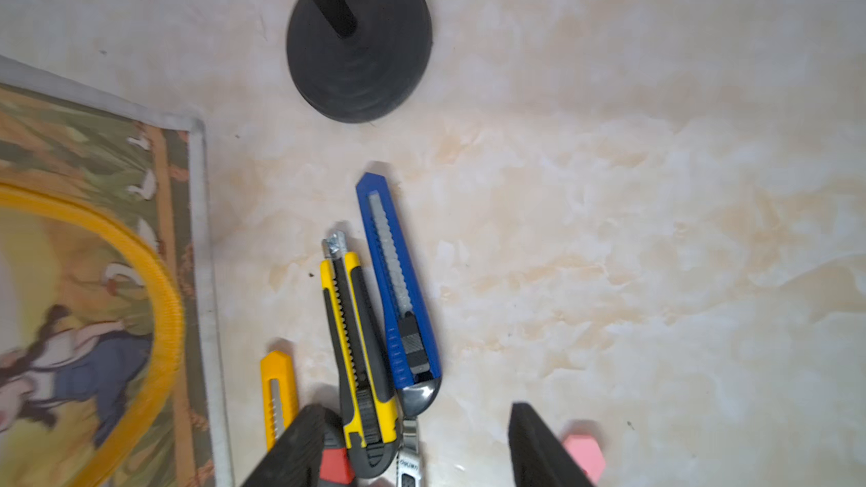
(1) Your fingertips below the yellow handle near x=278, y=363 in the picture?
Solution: yes
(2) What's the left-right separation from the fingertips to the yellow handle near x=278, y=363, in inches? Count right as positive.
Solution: -4.2
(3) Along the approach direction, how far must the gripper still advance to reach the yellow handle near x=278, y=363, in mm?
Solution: 129
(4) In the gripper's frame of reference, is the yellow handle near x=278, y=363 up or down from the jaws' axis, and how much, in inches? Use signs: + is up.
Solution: -4.3
